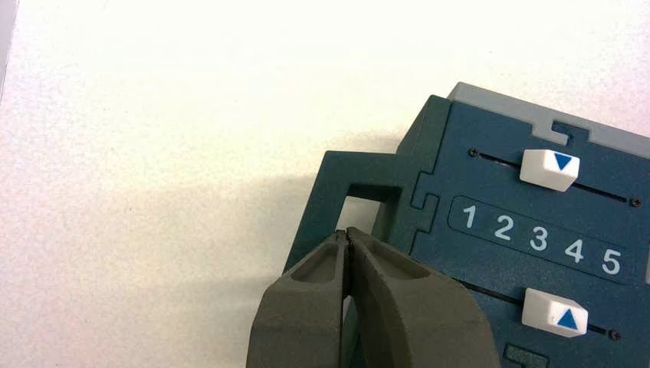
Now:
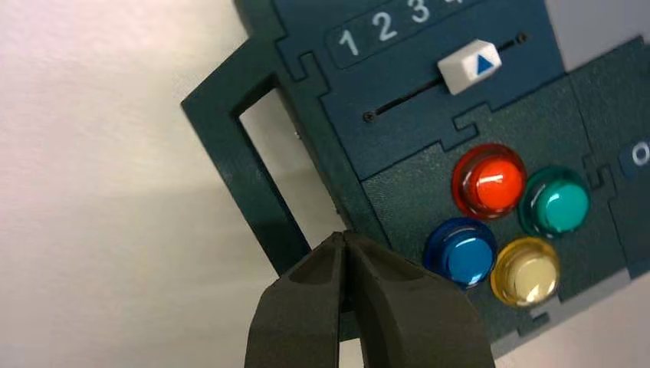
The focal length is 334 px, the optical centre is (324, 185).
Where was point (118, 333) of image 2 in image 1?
out of view
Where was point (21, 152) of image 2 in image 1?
[215, 329]
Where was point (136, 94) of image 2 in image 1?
hidden
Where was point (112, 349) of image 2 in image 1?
out of view
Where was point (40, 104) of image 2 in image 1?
[242, 286]
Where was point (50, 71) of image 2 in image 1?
[258, 258]
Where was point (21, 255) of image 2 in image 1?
out of view
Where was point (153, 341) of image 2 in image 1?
out of view
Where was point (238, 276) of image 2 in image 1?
out of view
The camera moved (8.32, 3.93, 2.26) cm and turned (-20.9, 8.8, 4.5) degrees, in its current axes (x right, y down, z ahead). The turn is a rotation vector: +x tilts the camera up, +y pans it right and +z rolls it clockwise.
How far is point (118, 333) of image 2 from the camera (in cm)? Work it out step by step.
Match in image 1: out of view, so can't triangulate
Depth by eye ≈ 22.5 cm
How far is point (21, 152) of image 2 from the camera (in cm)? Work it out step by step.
Match in image 1: (215, 329)
Lens distortion: small
With the camera's turn undone = (215, 329) rotated by (20.9, -8.8, -4.5) degrees = (174, 213)
Shift in x = 174 - 21 = 153 px
Pixels from centre = 174 - 324 = -150 px
Depth = (focal length × move right - pixels from centre × move ahead) / shift = (334 × 8.32 - (-150) × 2.26) / 153 = (2778.88 - (-339)) / 153 = 3117.88 / 153 = 20.4 cm
